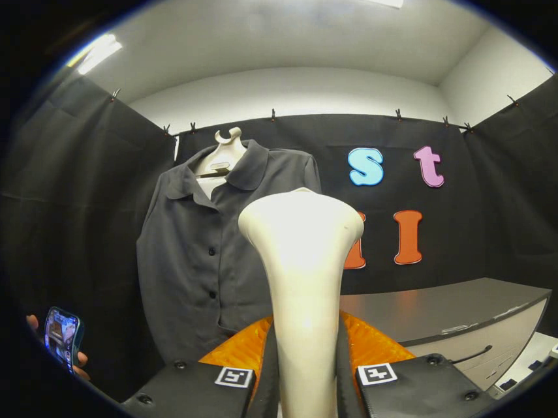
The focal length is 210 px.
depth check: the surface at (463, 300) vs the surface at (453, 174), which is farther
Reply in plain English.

The surface at (453, 174) lies farther out.

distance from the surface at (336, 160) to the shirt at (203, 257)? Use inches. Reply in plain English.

Looks like 37.4 inches.

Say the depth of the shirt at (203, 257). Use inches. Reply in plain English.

About 16.0 inches from the camera.

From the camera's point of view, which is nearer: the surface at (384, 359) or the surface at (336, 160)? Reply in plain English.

The surface at (384, 359) is nearer.

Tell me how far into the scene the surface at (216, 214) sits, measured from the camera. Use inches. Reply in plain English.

It's about 16.9 inches away.

